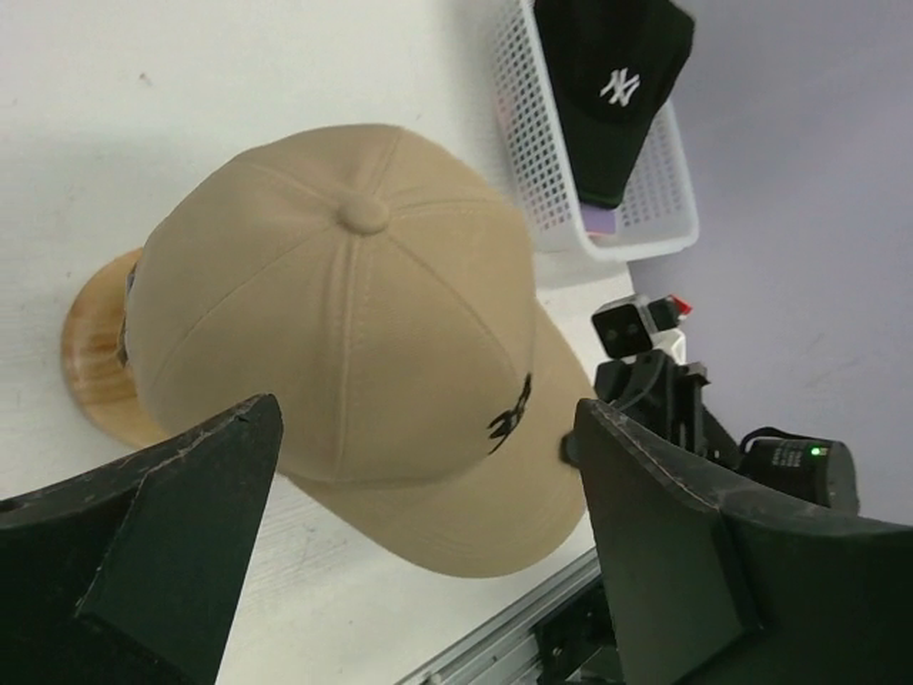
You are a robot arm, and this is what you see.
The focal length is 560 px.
[request] Can you confirm the jaws are lined up with the tan cap @ (344, 271) to within 20 millimeters? True or false?
[reply] false
[request] Guess how far the wooden stand @ (100, 381) is from the lens. Use mm. Tell me briefly.
[reply] About 360 millimeters from the camera.
[request] gripper to the wooden stand @ (100, 381): go left or go right? Tell me briefly.
[reply] Should be left.
[request] Is the tan cap @ (344, 271) beyond where the jaws end up after a 30 millimeters advance along their pointing direction? True or false?
[reply] true
